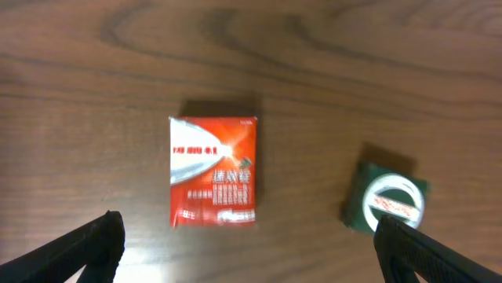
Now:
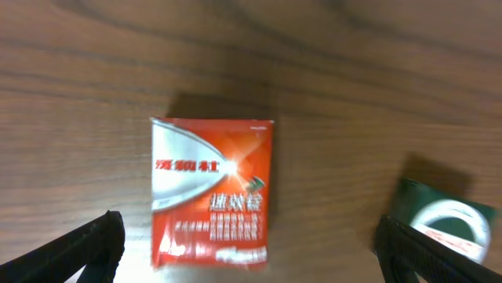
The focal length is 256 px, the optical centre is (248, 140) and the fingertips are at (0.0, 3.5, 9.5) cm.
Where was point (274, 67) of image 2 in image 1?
[258, 80]
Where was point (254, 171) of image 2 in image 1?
[244, 153]
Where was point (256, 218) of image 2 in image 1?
[246, 188]
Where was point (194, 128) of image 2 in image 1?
[201, 123]
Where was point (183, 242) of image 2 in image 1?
[194, 207]
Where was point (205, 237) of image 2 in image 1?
[210, 202]
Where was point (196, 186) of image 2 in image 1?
[202, 165]
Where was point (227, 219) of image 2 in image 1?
[225, 189]
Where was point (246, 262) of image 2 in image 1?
[240, 221]
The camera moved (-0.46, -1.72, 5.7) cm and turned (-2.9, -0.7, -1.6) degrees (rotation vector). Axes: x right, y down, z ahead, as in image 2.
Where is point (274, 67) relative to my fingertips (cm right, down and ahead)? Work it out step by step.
Match in image 1: (258, 80)
Lens distortion: small
Without the rotation = (258, 80) rotated by (2.9, 0.7, 1.6) degrees = (263, 66)
Disparity in x = 263 - 274 = -11 px
Pixels from centre = 263 - 248 = 15 px
Depth = (focal length * move right - pixels from centre * move ahead) / disparity = (256 * (-0.46) - 15 * 5.7) / (-11) = (-117.76 - 85.5) / (-11) = -203.26 / (-11) = 18.5 cm
Right of the camera = (x - centre x) * depth / focal length = (274 - 248) * 18.5 / 256 = 1.9 cm
Down from the camera = (y - centre y) * depth / focal length = (67 - 140) * 18.5 / 256 = -5.3 cm
Offset = (right, down, depth) - fingertips = (1.9, -5.3, 18.5) - (0.0, 3.5, 9.5) = (1.9, -8.8, 9.0) cm
Between the fingers? no
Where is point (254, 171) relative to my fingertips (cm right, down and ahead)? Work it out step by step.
Match in image 1: (244, 153)
Lens distortion: small
Without the rotation = (244, 153) rotated by (2.9, 0.7, 1.6) degrees = (247, 140)
Disparity in y = 140 - 171 = -31 px
Pixels from centre = 140 - 140 = 0 px
Depth = (focal length * move down - pixels from centre * move ahead) / disparity = (256 * (-1.72) - 0 * 5.7) / (-31) = (-440.32 - 0) / (-31) = -440.32 / (-31) = 14.2 cm
Right of the camera = (x - centre x) * depth / focal length = (254 - 248) * 14.2 / 256 = 0.3 cm
Down from the camera = (y - centre y) * depth / focal length = (171 - 140) * 14.2 / 256 = 1.7 cm
Offset = (right, down, depth) - fingertips = (0.3, 1.7, 14.2) - (0.0, 3.5, 9.5) = (0.3, -1.8, 4.7) cm
Between the fingers? no
